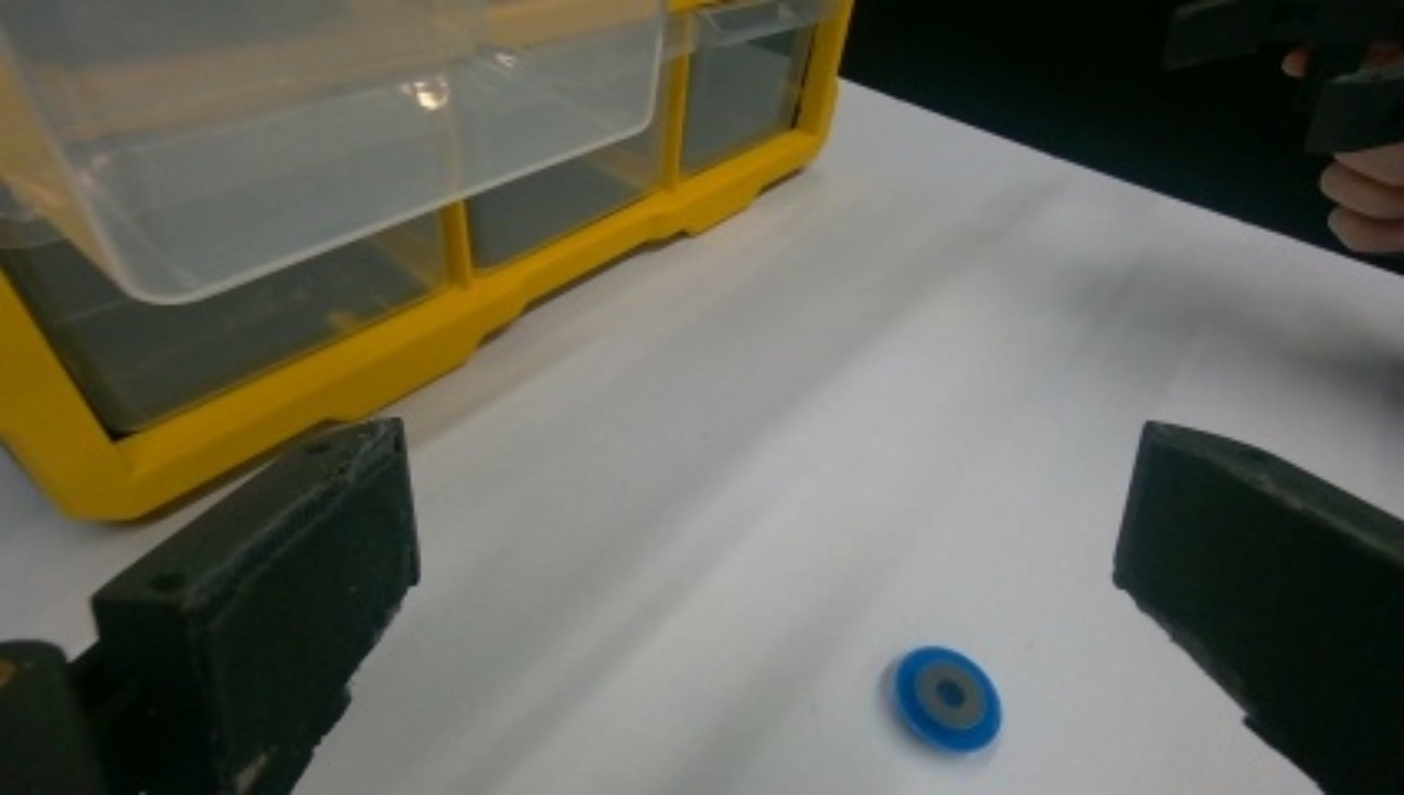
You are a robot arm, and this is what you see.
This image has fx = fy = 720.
> If the yellow organizer at column 137, row 415 were picked up and set down at the blue disc, which way would it have moved across the image: left or right?
right
> Quick one: the blue disc wider than 60 mm? Return a boolean.
false
> If the robot picked up the yellow organizer at column 137, row 415 and carried it over to the blue disc, would it move up or down in the image?
down
